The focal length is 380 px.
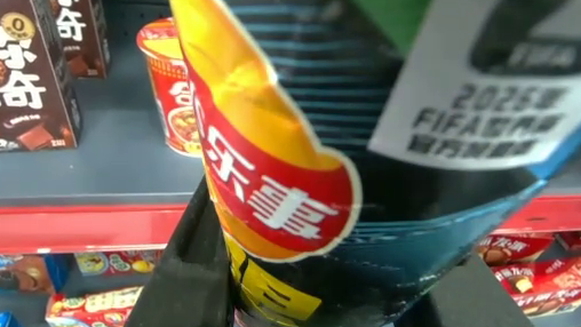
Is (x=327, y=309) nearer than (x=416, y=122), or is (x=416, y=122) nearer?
(x=416, y=122)

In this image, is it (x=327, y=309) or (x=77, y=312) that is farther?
(x=77, y=312)

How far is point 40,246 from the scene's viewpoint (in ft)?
0.989

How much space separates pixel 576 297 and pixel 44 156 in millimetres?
893

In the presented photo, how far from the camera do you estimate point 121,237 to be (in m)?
0.315

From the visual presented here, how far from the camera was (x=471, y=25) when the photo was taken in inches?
1.31

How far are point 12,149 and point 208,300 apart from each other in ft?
1.135

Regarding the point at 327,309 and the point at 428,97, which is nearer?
the point at 428,97

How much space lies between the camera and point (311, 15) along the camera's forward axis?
0.034 m

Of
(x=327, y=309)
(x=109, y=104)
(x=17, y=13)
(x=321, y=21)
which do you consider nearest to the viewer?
(x=321, y=21)

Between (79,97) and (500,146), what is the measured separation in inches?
17.49

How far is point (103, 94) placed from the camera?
1.345ft

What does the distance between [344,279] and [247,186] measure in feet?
0.081

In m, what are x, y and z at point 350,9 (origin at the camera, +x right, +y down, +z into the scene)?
(0.005, -0.013, 0.033)

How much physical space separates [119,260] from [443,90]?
0.686m

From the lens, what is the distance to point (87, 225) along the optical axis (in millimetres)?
306

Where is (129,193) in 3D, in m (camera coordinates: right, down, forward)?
(-0.137, 0.026, 0.314)

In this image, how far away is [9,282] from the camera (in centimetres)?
59.3

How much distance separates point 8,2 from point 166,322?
287 mm

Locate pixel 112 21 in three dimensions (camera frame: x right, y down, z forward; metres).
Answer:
(-0.232, -0.186, 0.483)

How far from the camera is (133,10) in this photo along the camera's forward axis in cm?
48.1

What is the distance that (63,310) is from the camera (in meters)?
0.534

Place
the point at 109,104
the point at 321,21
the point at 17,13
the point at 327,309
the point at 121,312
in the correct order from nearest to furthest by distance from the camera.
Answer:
the point at 321,21 < the point at 327,309 < the point at 17,13 < the point at 109,104 < the point at 121,312
